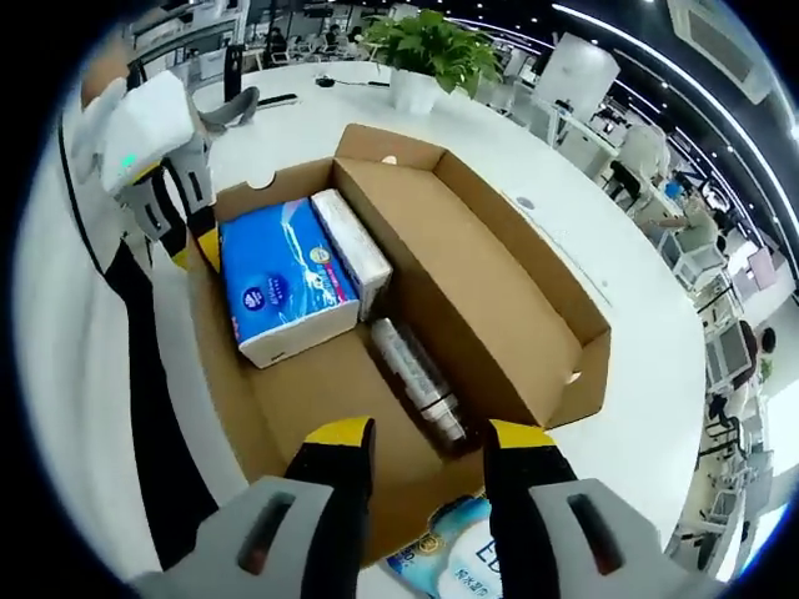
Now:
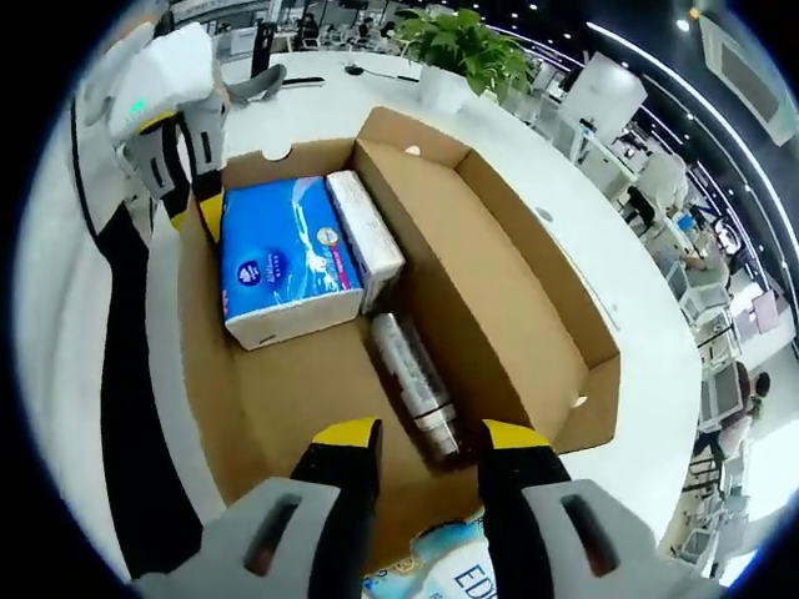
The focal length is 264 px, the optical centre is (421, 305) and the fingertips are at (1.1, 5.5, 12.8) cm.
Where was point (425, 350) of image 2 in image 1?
[422, 347]
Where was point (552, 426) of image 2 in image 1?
[545, 403]
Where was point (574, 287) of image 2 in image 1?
[559, 270]
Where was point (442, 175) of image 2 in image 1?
[420, 179]
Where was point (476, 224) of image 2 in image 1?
[456, 222]
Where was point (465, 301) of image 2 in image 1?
[450, 300]
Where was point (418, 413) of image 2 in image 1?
[423, 405]
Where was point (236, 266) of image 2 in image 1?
[241, 293]
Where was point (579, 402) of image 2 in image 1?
[573, 378]
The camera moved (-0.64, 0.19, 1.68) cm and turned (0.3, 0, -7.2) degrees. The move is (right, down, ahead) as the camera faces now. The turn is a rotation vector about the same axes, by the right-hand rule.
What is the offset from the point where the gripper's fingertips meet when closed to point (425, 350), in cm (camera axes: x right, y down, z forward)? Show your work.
Same point in image 1: (422, 347)
Lens distortion: small
Corrected for the turn = (422, 347) rotated by (-0.3, 0, 7.2) degrees = (417, 348)
Shift in x = 417 − 425 = -8 px, too small to triangulate
Depth by eye ≈ 19.2 cm
Right of the camera = (x − centre x) × depth ÷ focal length = (425 − 421) × 19.2 ÷ 264 = 0.3 cm
Down from the camera = (y − centre y) × depth ÷ focal length = (350 − 305) × 19.2 ÷ 264 = 3.3 cm
From the fingertips = (right, down, depth) − fingertips = (0.3, 3.3, 19.2) − (1.1, 5.5, 12.8) = (-0.8, -2.2, 6.4) cm
Is that point where the fingertips would close? no
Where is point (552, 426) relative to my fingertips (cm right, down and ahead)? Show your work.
Same point in image 1: (545, 403)
Lens distortion: too large to triangulate
Depth by eye ≈ 13.6 cm
Right of the camera ≈ 8.0 cm
Down from the camera ≈ 7.4 cm
From the fingertips = (right, down, depth) − fingertips = (8.0, 7.4, 13.6) − (1.1, 5.5, 12.8) = (6.9, 1.9, 0.8) cm
Is that point where the fingertips would close? no
